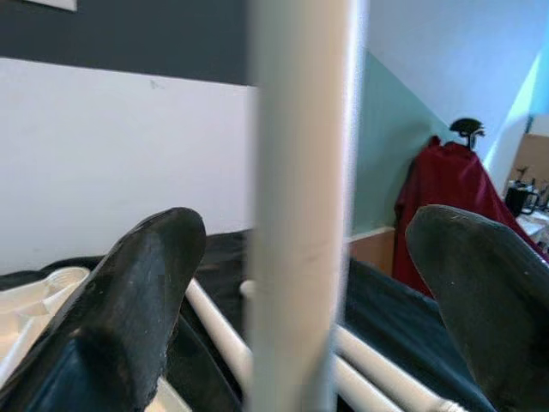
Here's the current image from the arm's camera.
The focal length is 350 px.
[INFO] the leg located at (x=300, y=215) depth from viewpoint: 7 cm
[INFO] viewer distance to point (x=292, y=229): 8 cm
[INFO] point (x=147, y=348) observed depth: 7 cm
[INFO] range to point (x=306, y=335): 8 cm
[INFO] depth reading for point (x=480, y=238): 7 cm
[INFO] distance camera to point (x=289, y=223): 8 cm
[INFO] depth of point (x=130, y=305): 6 cm
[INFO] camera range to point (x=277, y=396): 8 cm
